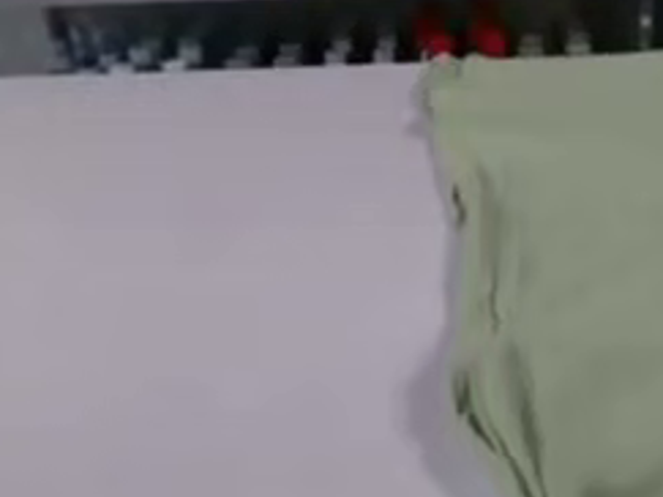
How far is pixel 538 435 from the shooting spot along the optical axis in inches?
10.92

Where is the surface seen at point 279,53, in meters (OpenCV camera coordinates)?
(-0.070, -0.299, 1.494)

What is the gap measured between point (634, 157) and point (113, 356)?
265 mm

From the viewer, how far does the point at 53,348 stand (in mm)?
367

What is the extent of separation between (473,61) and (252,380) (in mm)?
310

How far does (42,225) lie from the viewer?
458 millimetres

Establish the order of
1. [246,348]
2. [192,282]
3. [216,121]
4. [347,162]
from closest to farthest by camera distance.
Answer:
[246,348]
[192,282]
[347,162]
[216,121]

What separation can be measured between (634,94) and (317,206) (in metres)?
0.205

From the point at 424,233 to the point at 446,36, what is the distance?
102.6 cm

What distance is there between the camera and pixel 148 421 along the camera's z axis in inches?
12.53

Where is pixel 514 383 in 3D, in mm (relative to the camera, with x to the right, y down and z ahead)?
(62, 46, 301)

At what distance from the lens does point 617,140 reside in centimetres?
46.7

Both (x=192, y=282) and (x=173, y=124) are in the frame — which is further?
(x=173, y=124)

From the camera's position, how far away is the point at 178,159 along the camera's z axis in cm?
50.9

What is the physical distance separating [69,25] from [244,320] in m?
1.399

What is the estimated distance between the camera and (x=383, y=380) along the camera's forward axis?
12.64 inches

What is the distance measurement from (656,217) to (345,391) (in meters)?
0.173

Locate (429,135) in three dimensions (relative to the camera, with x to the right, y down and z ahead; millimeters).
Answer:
(55, -61, 501)

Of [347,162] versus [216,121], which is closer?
[347,162]

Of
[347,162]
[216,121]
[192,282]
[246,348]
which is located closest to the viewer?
[246,348]

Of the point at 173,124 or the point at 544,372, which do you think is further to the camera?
the point at 173,124

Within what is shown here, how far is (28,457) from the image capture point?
0.311 m

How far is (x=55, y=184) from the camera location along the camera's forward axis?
0.495 meters
